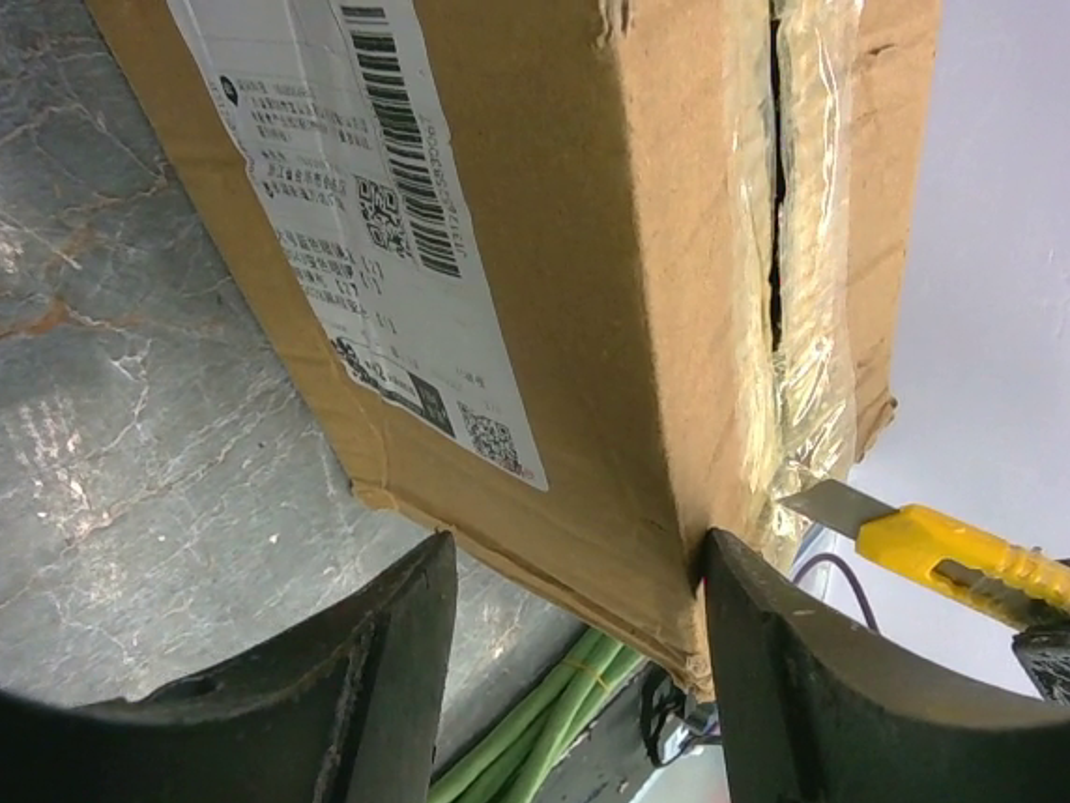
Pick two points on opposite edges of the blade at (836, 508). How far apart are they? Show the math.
Physical size ≈ 1.1 cm
Opposite edges: (828, 526), (848, 485)
Size in the image = √((848 − 828)² + (526 − 485)²) = 46 px
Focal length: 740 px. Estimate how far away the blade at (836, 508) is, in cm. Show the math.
Depth = focal length × physical size / size in the image = 740 × 1.1 / 46 = 17.7 cm
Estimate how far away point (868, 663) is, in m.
0.080
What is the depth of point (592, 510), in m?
0.149
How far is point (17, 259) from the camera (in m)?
0.150
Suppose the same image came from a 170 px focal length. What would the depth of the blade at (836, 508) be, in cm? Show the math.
Depth = focal length × physical size / size in the image = 170 × 1.1 / 46 = 4.1 cm
